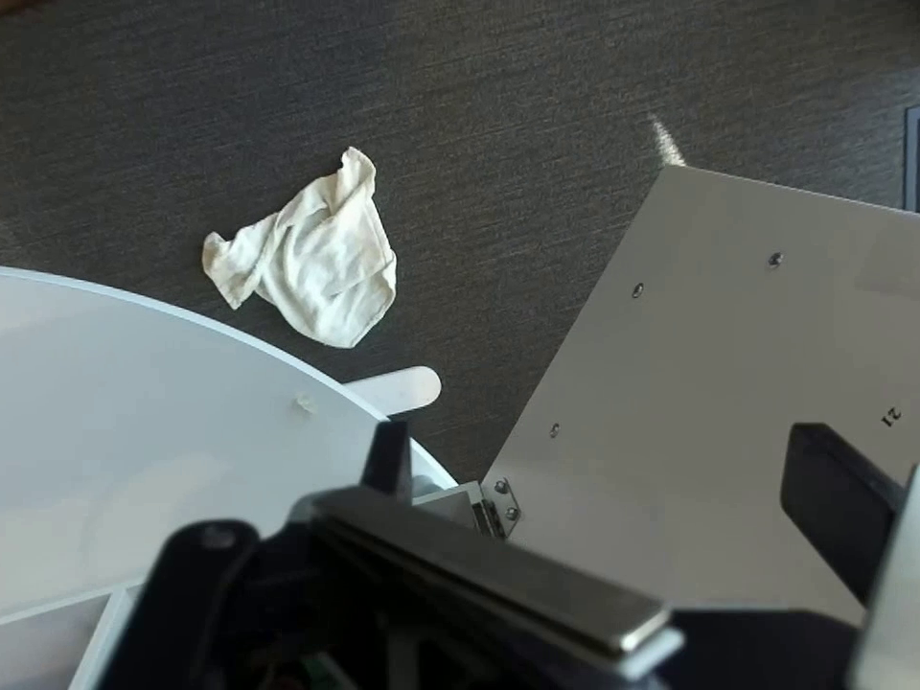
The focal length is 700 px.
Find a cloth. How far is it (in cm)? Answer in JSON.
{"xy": [322, 254], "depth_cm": 124.3}
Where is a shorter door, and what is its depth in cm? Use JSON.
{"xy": [714, 383], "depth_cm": 32.2}
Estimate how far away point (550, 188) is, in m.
1.296
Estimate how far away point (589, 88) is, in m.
1.246
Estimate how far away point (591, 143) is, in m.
1.282
